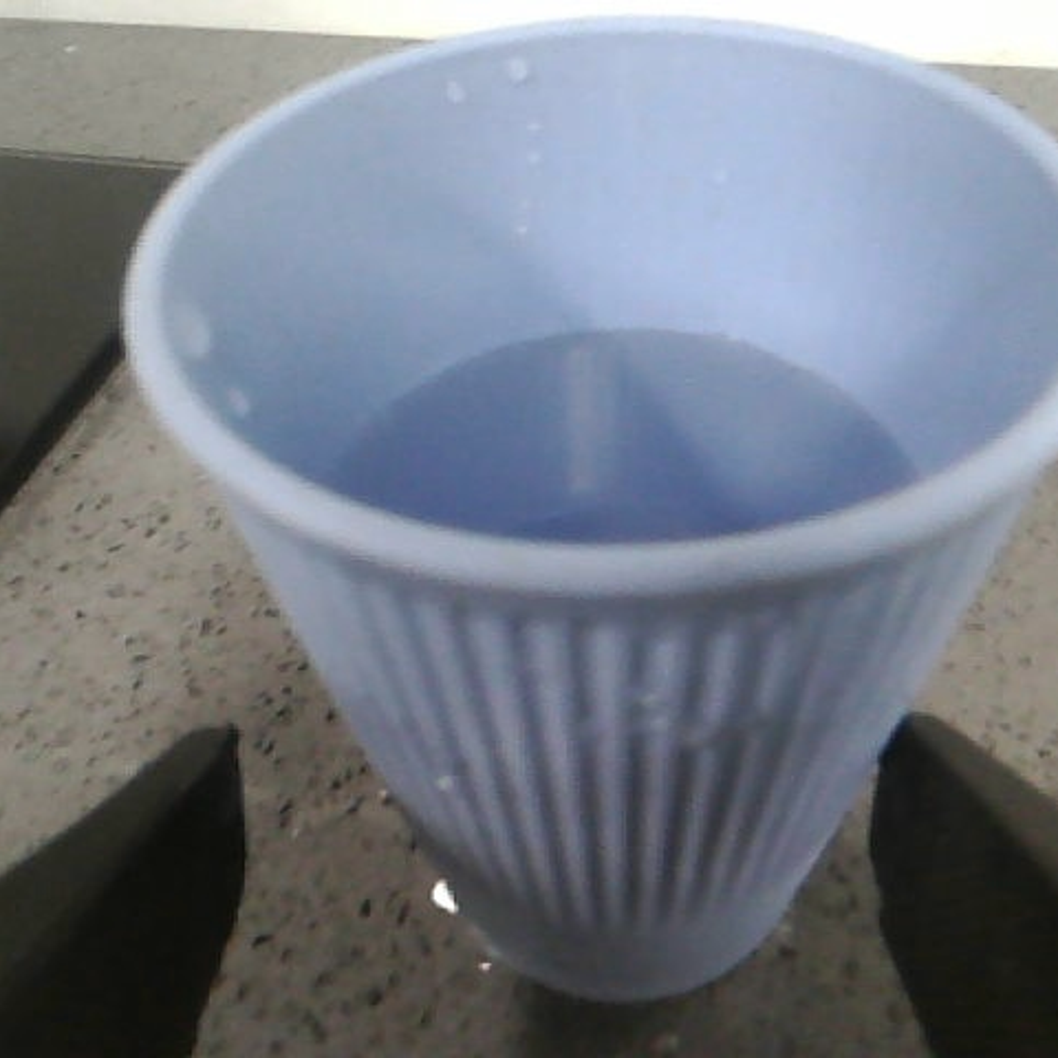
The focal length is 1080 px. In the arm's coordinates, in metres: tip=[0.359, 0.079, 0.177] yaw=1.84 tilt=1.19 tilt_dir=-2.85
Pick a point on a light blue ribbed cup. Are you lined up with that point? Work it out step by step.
Light blue ribbed cup: at (622, 737)
Spot straight below the gripper: (600, 958)
Offset right in the image ≈ 0.006 m
Offset up in the image ≈ -0.016 m, after correcting for the viewing angle (in raw pixels, the point is above the landing spot)
Image right, in the arm's axes = (cos(yaw), sin(yaw)) = (cos(1.84), sin(1.84)) = (-0.266, 0.964)
Image up, in the arm's axes = (-sin(yaw), cos(yaw)) = (-0.964, -0.266)
Move = offset right × image right + offset up × image up = 0.006 × (-0.266, 0.964) + (-0.016) × (-0.964, -0.266) = (0.014, 0.010) m
Target = tip + move = (0.359, 0.079) + (0.014, 0.010) = (0.373, 0.089) m
Distance to move = √(0.014² + 0.010²) = 0.017 m
Lined up (within 0.02 m)? 0.017 < 0.02, so yes
